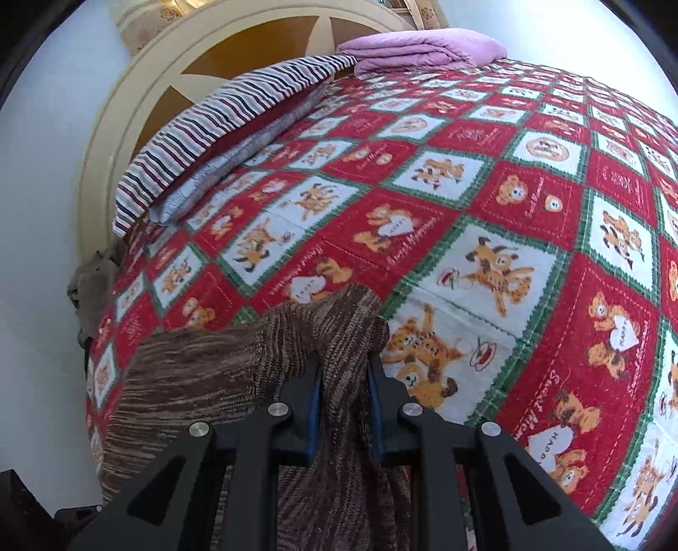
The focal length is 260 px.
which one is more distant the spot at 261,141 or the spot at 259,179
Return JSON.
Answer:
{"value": "spot at 261,141"}
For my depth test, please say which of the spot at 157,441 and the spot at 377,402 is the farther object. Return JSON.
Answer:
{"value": "spot at 157,441"}
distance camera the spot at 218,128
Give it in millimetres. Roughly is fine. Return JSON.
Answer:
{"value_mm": 368}
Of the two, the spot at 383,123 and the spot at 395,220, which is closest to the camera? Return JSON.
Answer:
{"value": "spot at 395,220"}
